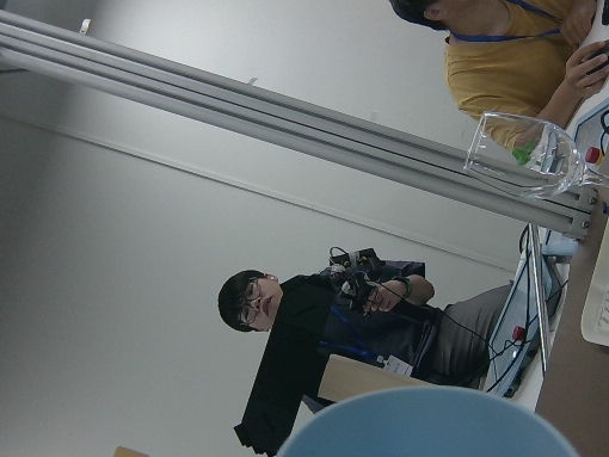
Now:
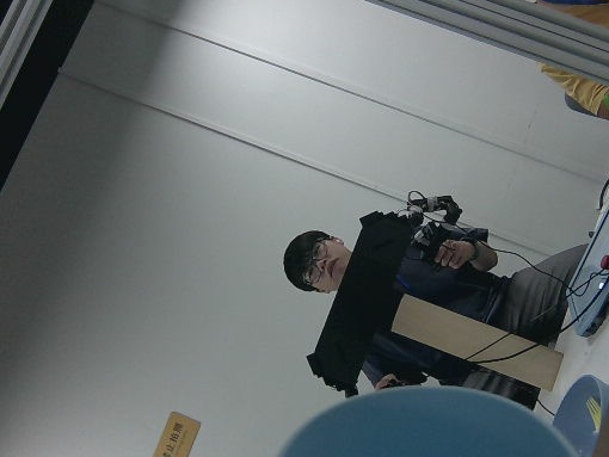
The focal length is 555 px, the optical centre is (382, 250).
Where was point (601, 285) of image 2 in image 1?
[514, 354]
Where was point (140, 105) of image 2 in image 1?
[59, 136]
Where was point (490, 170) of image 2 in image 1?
hidden
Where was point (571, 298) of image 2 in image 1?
[492, 358]
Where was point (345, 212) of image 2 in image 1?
[282, 234]
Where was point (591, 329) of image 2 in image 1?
[508, 394]
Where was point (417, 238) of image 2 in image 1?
[344, 289]
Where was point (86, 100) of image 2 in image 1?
[0, 130]
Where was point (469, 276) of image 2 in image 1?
[404, 310]
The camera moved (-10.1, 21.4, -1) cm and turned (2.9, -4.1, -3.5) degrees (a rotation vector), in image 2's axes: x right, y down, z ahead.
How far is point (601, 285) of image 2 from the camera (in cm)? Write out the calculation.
In image 1: (514, 354)
Lens distortion: small
Without the rotation = (514, 354) rotated by (-2.9, 4.1, 3.5) degrees = (551, 395)
Shift in y = 395 - 285 = 110 px
Pixels from centre = 395 - 250 = 145 px
Depth = (focal length * move down - pixels from centre * move ahead) / shift = (555 * 21.4 - 145 * (-1)) / 110 = (11877 - (-145)) / 110 = 12022 / 110 = 109.3 cm
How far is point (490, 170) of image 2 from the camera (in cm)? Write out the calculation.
In image 1: hidden, so can't triangulate
Estimated depth ~ 268.3 cm
